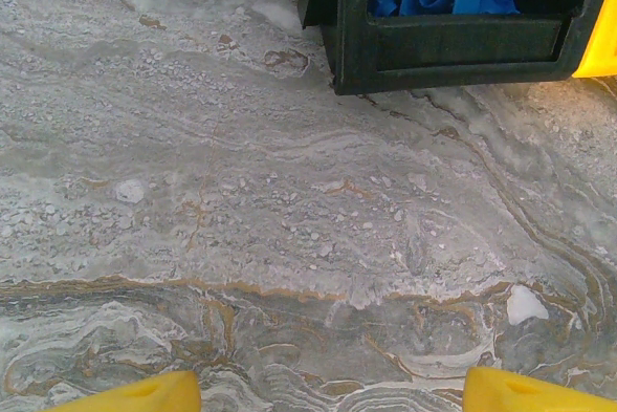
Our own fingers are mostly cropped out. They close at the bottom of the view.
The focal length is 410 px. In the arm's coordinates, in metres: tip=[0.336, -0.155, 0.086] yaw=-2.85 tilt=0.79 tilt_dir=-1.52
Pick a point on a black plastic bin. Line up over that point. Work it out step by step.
Black plastic bin: at (455, 59)
Going straight down, the gripper lands at: (287, 384)
Error right in the picture ≈ 0.065 m
Error up in the picture ≈ 0.132 m
Picture right, in the arm's axes = (cos(yaw), sin(yaw)) = (cos(-2.85), sin(-2.85)) = (-0.958, -0.287)
Picture up, in the arm's axes = (-sin(yaw), cos(yaw)) = (0.287, -0.958)
Move = error right × picture right + error up × picture up = 0.065 × (-0.958, -0.287) + 0.132 × (0.287, -0.958) = (-0.024, -0.145) m
Target = tip + move = (0.336, -0.155) + (-0.024, -0.145) = (0.312, -0.300) m
Length of the move = √((-0.024)² + (-0.145)²) = 0.147 m
Lined up before moving (within 0.02 m)? 0.147 ≥ 0.02, so no
